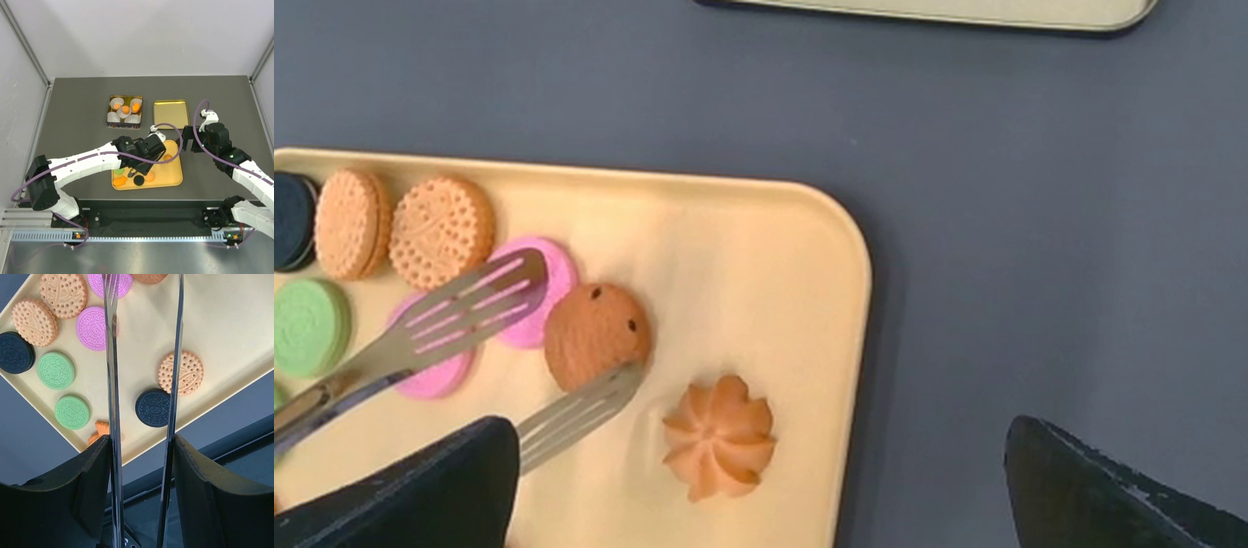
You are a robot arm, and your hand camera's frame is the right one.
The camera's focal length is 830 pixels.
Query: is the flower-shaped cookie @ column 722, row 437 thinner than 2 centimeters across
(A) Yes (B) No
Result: (B) No
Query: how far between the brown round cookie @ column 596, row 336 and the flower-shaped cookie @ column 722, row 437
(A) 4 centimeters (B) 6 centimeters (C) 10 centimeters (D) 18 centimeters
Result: (B) 6 centimeters
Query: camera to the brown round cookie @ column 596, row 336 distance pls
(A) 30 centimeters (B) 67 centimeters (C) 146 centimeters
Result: (A) 30 centimeters
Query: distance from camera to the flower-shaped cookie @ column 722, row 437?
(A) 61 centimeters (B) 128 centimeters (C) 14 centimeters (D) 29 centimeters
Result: (D) 29 centimeters
